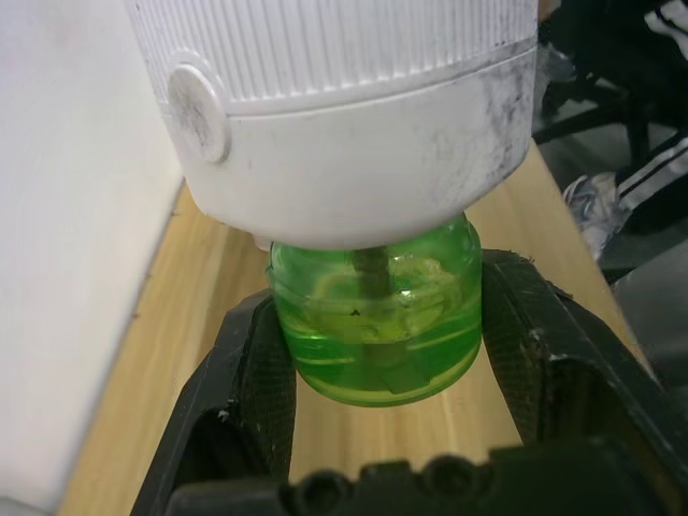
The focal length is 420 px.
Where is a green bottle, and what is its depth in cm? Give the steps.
Pixel: (381, 321)
Edges: (283, 331), (479, 302)
Apparent size = sqrt((479 - 283)**2 + (331 - 302)**2) = 198 px
Real size ~ 3.8 cm
Distance from the camera = focal length * real size / apparent size = 420 * 3.8 / 198 = 8.1 cm
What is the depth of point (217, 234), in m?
0.320
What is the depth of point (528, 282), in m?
0.076
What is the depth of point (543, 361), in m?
0.062
